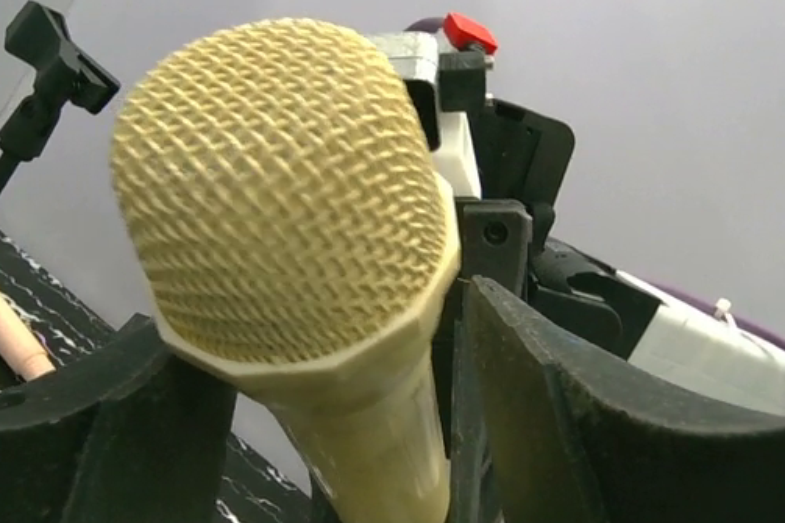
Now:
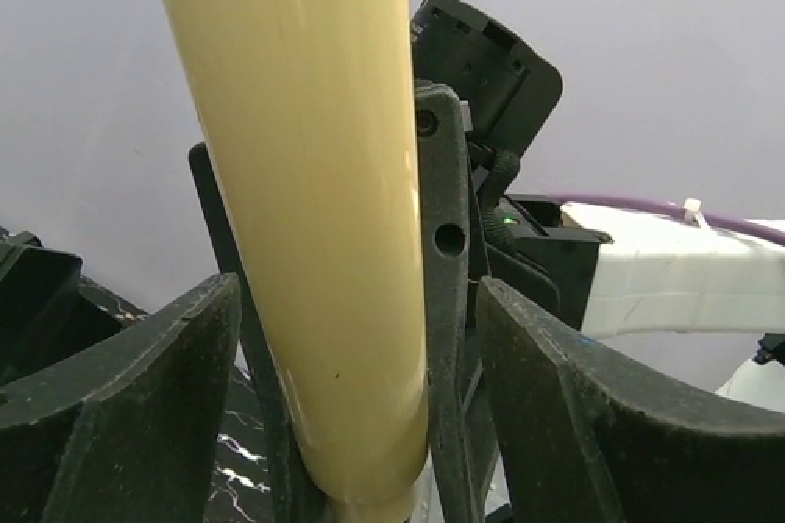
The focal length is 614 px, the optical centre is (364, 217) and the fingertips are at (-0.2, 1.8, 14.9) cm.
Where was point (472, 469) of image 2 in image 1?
[479, 520]
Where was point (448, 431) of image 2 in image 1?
[464, 487]
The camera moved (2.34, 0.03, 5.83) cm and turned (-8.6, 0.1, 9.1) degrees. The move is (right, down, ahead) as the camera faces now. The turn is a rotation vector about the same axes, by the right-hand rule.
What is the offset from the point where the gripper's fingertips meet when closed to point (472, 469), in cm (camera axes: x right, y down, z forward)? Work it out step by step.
Match in image 1: (479, 520)
Lens distortion: small
With the camera's turn undone = (479, 520) rotated by (8.6, -0.1, -9.1) degrees = (508, 393)
Disparity in y = 393 - 469 = -76 px
Pixels from centre = 393 - 217 = 176 px
Depth = (focal length * move down - pixels from centre * move ahead) / disparity = (614 * 0.03 - 176 * 5.83) / (-76) = (18.42 - 1026.08) / (-76) = -1007.66 / (-76) = 13.3 cm
Right of the camera = (x - centre x) * depth / focal length = (472 - 364) * 13.3 / 614 = 2.3 cm
Down from the camera = (y - centre y) * depth / focal length = (469 - 217) * 13.3 / 614 = 5.5 cm
From the fingertips = (right, down, depth) - fingertips = (2.3, 5.5, 13.3) - (-0.2, 1.8, 14.9) = (2.5, 3.7, -1.6) cm
Between the fingers? maybe
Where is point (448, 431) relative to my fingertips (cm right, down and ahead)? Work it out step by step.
Match in image 1: (464, 487)
Lens distortion: small
With the camera's turn undone = (464, 487) rotated by (8.6, -0.1, -9.1) degrees = (490, 366)
Disparity in y = 366 - 431 = -65 px
Pixels from centre = 366 - 217 = 149 px
Depth = (focal length * move down - pixels from centre * move ahead) / disparity = (614 * 0.03 - 149 * 5.83) / (-65) = (18.42 - 868.67) / (-65) = -850.25 / (-65) = 13.1 cm
Right of the camera = (x - centre x) * depth / focal length = (448 - 364) * 13.1 / 614 = 1.8 cm
Down from the camera = (y - centre y) * depth / focal length = (431 - 217) * 13.1 / 614 = 4.6 cm
From the fingertips = (right, down, depth) - fingertips = (1.8, 4.6, 13.1) - (-0.2, 1.8, 14.9) = (2.0, 2.8, -1.8) cm
Between the fingers? maybe
